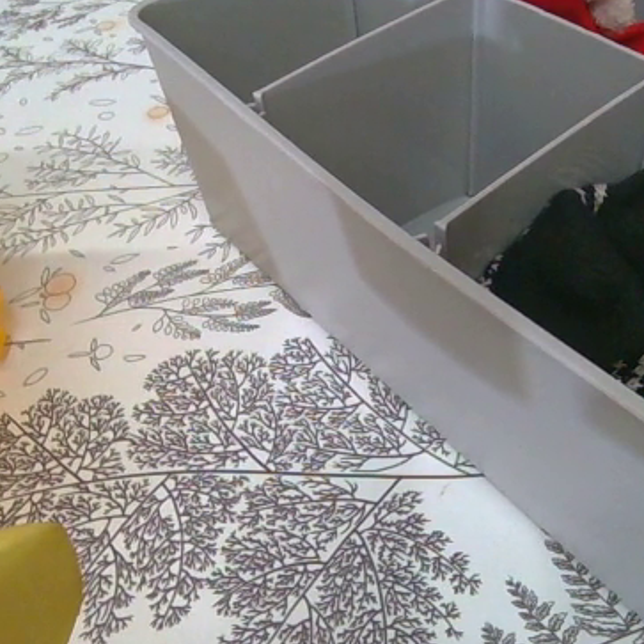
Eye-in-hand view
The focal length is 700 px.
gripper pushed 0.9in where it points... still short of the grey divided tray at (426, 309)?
Yes.

